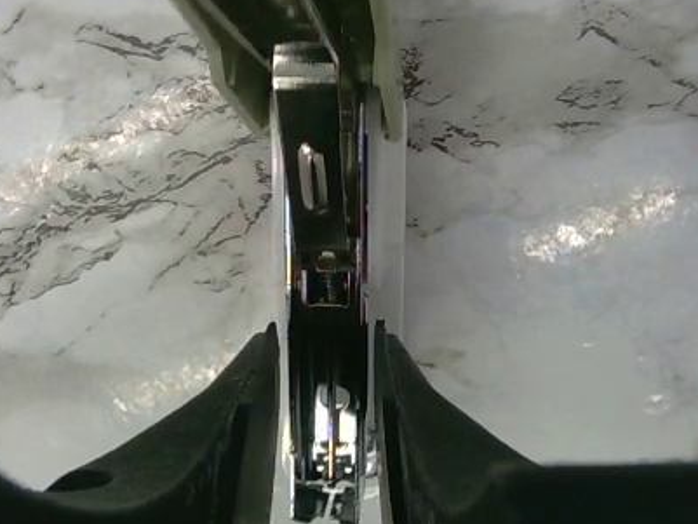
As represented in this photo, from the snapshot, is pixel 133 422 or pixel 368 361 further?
pixel 133 422

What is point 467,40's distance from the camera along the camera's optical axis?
0.148 metres

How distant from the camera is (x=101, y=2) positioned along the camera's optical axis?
0.155 meters

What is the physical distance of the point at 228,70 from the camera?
10.8 cm

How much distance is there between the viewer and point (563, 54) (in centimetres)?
14.6

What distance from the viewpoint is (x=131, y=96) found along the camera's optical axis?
0.161m

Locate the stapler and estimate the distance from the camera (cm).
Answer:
(315, 194), 12.0 cm

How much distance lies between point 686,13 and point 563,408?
97 mm

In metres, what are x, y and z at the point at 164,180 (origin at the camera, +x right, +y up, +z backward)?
(-0.045, 0.020, -0.167)

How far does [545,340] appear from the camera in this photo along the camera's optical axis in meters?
0.168

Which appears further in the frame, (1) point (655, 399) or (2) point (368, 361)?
(1) point (655, 399)

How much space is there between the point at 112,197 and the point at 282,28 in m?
0.088

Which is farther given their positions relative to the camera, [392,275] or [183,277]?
[183,277]

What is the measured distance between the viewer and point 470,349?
0.172 m

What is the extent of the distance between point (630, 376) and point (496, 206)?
0.056 metres

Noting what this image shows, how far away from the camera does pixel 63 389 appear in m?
0.191

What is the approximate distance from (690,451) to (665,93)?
0.092 meters

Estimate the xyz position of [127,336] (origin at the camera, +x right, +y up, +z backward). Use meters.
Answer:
(-0.059, -0.020, -0.183)
